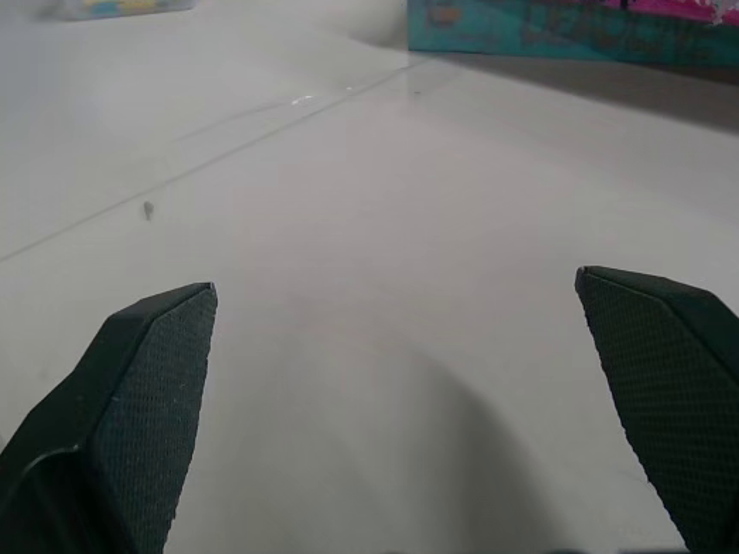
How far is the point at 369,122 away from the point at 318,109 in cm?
2.8

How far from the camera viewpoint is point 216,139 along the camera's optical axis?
0.801 ft

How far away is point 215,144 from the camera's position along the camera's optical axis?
240 mm

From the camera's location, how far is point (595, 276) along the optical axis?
9.9cm

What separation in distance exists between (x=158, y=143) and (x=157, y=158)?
14mm

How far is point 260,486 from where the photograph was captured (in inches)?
4.60

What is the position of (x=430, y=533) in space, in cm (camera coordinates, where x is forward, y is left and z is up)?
(11.1, -1.2, -5.0)

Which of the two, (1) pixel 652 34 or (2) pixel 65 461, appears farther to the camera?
(1) pixel 652 34

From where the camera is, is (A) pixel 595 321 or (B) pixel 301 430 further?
(B) pixel 301 430

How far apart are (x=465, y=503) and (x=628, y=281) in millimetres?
56

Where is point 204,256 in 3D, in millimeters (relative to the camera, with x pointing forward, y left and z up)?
(182, 55, 7)

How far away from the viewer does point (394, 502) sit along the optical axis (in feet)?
0.38

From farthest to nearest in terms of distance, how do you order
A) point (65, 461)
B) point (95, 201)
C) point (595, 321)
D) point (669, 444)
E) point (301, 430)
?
1. point (95, 201)
2. point (301, 430)
3. point (595, 321)
4. point (669, 444)
5. point (65, 461)

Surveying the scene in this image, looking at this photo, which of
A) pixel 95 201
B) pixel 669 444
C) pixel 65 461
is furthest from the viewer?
pixel 95 201

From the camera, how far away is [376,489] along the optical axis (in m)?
0.12

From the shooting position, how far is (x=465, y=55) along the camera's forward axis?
0.977 feet

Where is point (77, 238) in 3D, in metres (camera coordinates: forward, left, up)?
(0.193, 0.105, 0.014)

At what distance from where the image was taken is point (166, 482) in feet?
0.25

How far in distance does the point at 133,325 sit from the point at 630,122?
225mm

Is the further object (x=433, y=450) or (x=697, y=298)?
(x=433, y=450)

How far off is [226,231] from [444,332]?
0.09 meters

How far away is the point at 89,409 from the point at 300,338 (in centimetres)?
8.9

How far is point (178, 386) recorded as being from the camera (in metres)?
0.08
